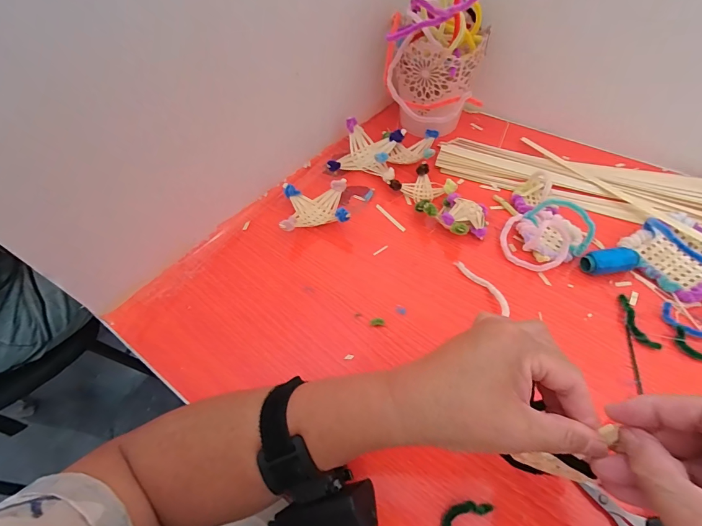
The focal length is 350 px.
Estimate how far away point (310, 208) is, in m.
0.433
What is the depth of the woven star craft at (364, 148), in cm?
50.5
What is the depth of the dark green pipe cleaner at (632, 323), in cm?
34.9
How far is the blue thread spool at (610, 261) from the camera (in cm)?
38.1
